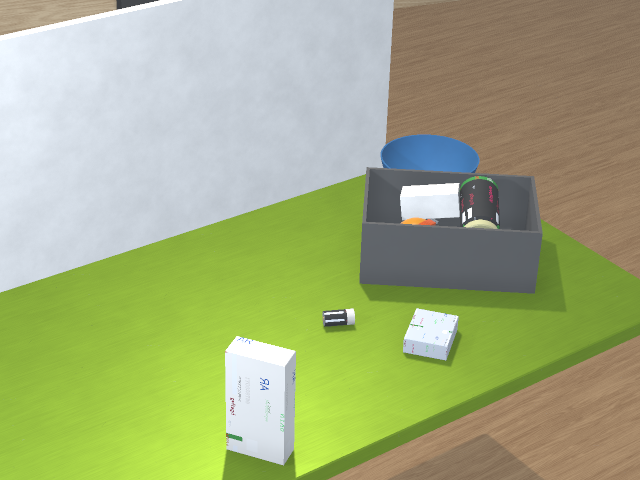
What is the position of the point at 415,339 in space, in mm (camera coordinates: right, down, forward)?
(151, 157, 2105)

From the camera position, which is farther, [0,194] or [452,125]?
[452,125]

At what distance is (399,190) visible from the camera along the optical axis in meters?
2.41

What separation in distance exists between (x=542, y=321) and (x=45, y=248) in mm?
917

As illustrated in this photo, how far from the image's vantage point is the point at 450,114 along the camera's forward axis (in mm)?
4523

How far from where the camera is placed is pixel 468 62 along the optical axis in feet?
16.08

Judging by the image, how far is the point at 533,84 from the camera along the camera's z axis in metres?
4.75

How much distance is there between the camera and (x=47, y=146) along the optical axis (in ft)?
7.75

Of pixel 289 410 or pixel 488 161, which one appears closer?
pixel 289 410

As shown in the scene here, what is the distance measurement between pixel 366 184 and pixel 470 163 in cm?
31.9

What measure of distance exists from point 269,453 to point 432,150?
0.94 meters

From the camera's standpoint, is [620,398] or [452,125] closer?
[620,398]

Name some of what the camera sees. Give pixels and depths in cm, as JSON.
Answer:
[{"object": "box", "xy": [260, 399], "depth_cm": 183.8}, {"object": "jar", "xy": [479, 203], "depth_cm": 228.4}]

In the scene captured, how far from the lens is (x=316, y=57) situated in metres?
2.64

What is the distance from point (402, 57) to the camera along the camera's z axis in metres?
4.93

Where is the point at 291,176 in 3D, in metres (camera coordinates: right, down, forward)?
(-0.059, -0.130, 2.742)

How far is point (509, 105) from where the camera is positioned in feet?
15.08

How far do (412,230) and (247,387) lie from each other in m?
0.52
